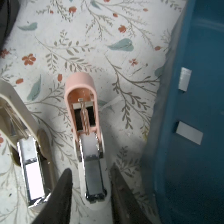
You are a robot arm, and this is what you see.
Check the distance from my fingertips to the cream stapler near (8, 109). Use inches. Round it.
3 inches.
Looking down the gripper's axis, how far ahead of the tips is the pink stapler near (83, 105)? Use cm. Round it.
3 centimetres.
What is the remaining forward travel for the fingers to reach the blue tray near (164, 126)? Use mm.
6 millimetres.
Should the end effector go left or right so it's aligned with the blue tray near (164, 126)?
Right.
